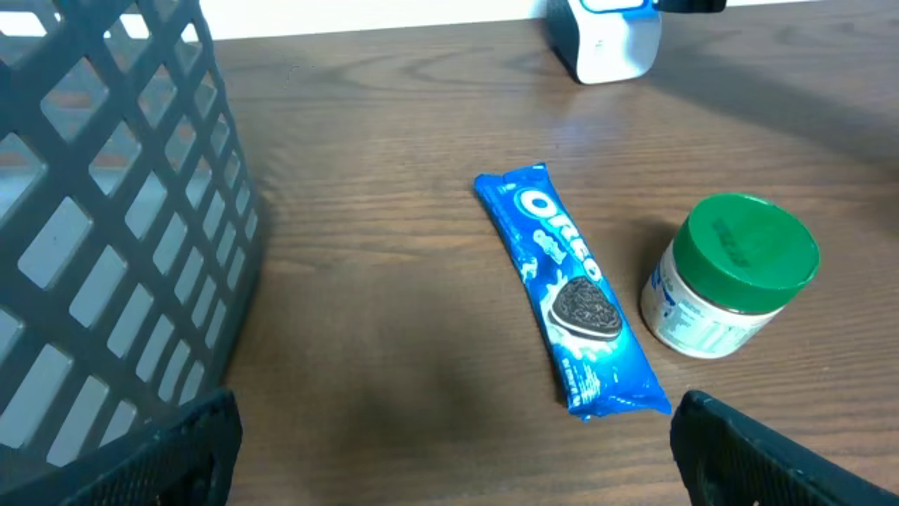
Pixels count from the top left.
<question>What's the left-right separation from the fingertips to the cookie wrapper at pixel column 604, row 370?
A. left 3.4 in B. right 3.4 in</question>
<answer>B.</answer>
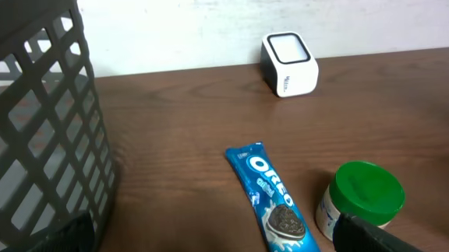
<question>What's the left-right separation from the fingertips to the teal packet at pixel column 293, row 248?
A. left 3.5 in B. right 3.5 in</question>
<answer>B.</answer>
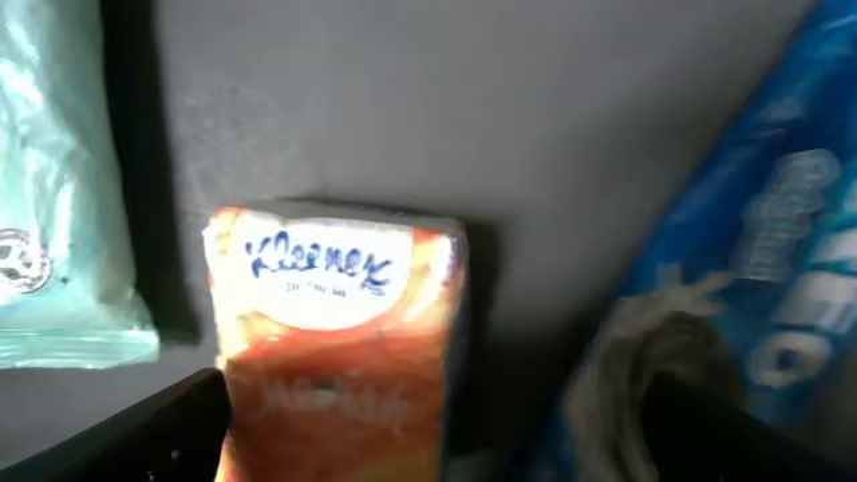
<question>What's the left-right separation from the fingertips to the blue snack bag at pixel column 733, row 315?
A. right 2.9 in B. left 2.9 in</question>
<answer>A.</answer>
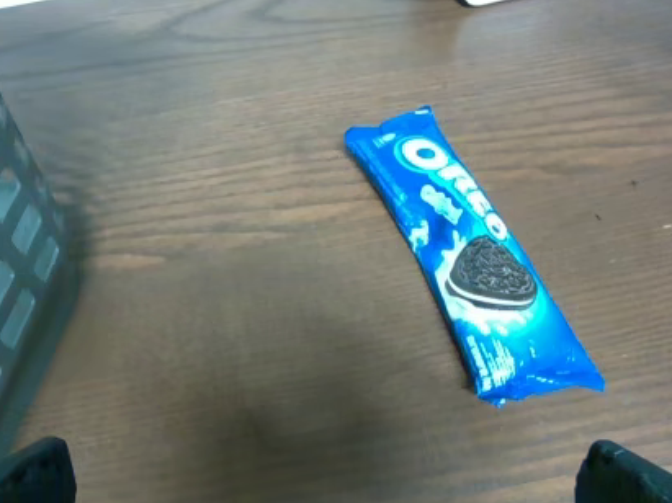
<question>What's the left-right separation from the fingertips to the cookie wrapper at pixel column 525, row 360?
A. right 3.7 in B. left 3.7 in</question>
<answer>A.</answer>
